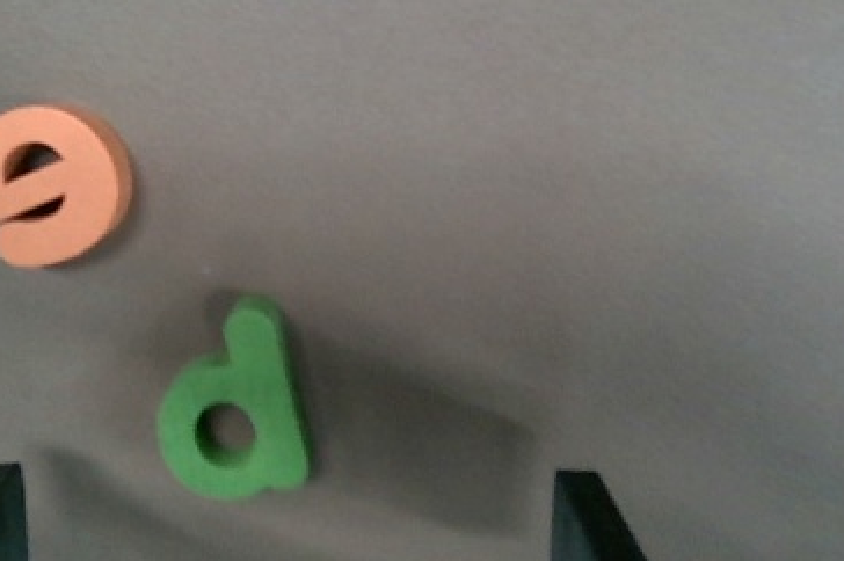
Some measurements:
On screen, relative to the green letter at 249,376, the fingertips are lower.
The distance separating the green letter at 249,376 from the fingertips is 0.031 metres.
